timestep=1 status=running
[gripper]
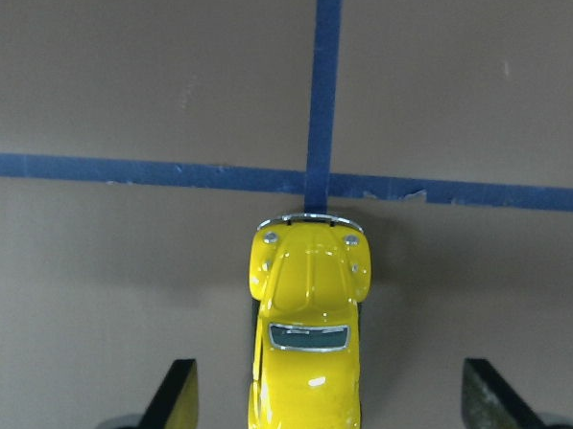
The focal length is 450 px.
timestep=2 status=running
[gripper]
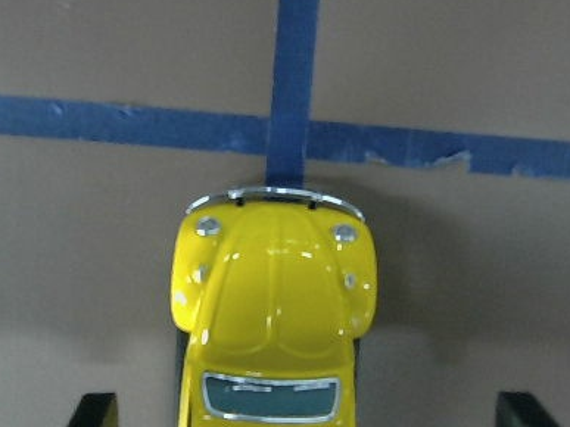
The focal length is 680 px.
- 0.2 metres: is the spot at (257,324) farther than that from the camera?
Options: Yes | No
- No
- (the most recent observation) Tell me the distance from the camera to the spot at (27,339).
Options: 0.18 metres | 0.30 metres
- 0.18 metres
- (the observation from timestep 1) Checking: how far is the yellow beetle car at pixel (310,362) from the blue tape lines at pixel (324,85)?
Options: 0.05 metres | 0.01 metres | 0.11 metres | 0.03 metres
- 0.11 metres
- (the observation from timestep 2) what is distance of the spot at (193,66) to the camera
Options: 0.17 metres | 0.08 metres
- 0.17 metres
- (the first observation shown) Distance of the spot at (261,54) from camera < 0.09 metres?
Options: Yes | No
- No
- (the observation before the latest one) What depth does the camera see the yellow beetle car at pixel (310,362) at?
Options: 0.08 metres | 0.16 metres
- 0.16 metres
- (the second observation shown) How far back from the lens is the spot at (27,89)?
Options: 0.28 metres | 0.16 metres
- 0.16 metres
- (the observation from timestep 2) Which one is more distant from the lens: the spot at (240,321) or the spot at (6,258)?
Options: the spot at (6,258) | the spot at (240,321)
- the spot at (6,258)
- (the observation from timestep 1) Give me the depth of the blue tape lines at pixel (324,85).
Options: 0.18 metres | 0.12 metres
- 0.18 metres
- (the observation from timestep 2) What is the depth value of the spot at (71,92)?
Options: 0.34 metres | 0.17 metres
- 0.17 metres
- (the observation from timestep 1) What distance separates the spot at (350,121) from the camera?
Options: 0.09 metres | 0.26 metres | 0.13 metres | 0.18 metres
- 0.18 metres
